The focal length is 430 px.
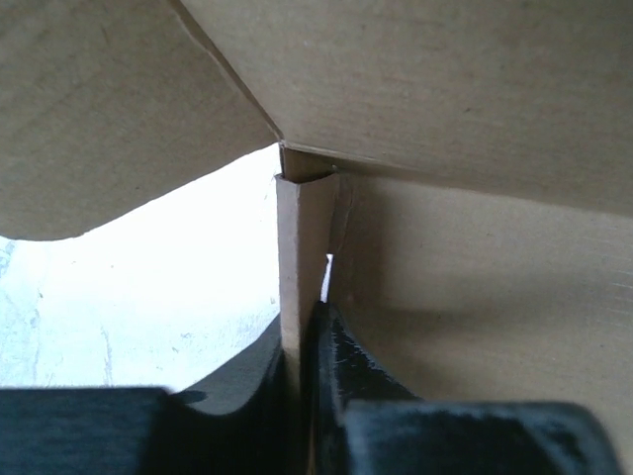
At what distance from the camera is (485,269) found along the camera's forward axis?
0.464 feet

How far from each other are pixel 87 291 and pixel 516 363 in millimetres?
180

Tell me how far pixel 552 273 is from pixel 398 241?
5.1 cm

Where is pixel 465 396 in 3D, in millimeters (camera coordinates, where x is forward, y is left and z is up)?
(146, -52, -56)

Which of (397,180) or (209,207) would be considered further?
(209,207)

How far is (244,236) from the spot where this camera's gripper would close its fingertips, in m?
0.044

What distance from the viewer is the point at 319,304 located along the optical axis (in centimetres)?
13.6

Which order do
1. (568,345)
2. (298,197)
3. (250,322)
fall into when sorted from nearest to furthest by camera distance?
(298,197) → (568,345) → (250,322)

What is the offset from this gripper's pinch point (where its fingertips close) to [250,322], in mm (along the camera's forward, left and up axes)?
(21, 24, -8)

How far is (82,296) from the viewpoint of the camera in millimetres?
195

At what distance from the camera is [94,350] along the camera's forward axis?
0.630 feet

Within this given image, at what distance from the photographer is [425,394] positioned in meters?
0.150

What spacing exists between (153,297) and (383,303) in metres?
0.098

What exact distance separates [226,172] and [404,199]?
0.242 ft

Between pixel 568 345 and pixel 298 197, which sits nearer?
pixel 298 197

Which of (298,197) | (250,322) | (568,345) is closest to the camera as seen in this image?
(298,197)

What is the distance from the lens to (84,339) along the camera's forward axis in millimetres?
194

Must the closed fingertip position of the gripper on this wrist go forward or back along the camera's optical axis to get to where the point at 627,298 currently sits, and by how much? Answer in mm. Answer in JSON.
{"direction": "back", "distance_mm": 20}

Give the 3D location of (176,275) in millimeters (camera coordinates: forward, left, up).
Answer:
(180, 58, -16)

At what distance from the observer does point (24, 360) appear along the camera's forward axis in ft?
0.670

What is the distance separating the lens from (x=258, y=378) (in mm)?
83

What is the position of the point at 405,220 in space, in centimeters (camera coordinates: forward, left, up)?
(14.7, -3.1, 0.6)

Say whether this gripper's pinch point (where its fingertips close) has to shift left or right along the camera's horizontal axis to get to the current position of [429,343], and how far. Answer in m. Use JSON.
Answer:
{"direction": "right", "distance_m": 0.042}

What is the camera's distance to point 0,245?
0.688 feet

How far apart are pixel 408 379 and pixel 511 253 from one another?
0.188 feet

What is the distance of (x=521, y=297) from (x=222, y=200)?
0.118 metres

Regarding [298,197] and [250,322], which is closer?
[298,197]
